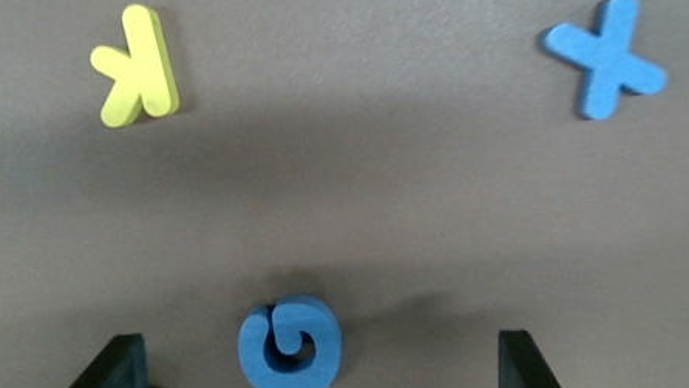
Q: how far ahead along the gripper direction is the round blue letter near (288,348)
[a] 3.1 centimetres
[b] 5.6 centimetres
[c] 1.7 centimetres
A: c
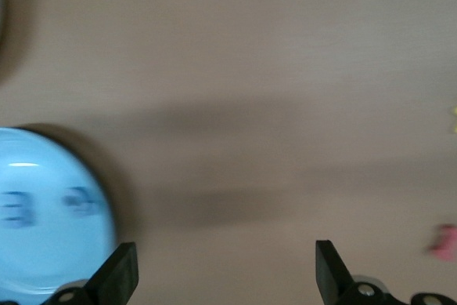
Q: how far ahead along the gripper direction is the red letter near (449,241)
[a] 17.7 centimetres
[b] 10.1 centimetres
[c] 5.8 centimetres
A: b
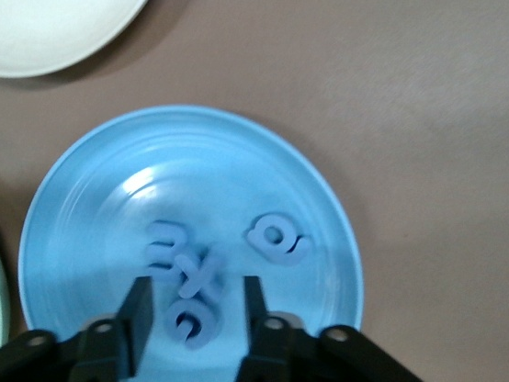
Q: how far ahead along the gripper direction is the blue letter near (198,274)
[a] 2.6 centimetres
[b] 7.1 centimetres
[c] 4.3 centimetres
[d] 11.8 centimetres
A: c
